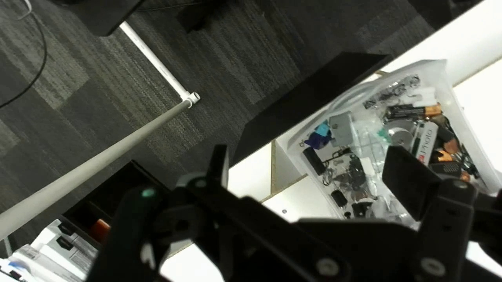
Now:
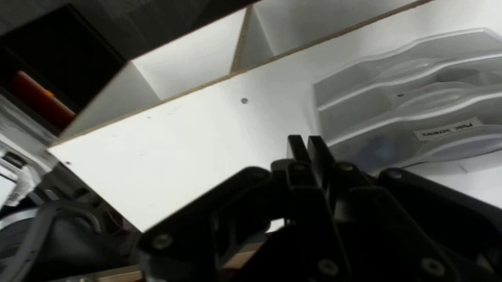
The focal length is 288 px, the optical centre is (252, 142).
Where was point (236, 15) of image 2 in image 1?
[265, 149]
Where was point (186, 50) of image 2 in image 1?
[230, 180]
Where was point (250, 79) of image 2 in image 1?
[285, 195]
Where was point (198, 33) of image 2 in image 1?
[238, 166]
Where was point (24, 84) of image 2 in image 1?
[101, 229]
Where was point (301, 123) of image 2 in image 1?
hidden
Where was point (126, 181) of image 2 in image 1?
out of view
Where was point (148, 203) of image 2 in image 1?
out of view
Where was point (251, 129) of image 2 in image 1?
hidden
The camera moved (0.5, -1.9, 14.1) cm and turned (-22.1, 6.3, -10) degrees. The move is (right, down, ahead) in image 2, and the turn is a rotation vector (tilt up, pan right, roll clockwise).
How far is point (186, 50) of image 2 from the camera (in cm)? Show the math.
Match in image 1: (230, 180)
Lens distortion: small
Without the rotation = (230, 180) rotated by (22.1, -6.3, 10) degrees = (200, 60)
Shift in x = 200 - 186 = 14 px
Pixels from centre = 200 - 252 = -52 px
Depth = (focal length * move right - pixels from centre * move ahead) / shift = (288 * 0.5 - (-52) * 14.1) / 14 = (144 - (-733.2)) / 14 = 877.2 / 14 = 62.7 cm
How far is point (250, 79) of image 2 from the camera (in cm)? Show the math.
Match in image 1: (285, 195)
Lens distortion: small
Without the rotation = (285, 195) rotated by (22.1, -6.3, 10) degrees = (253, 85)
Shift in y = 85 - 79 = 6 px, too small to triangulate
Estimated depth ≈ 33.1 cm
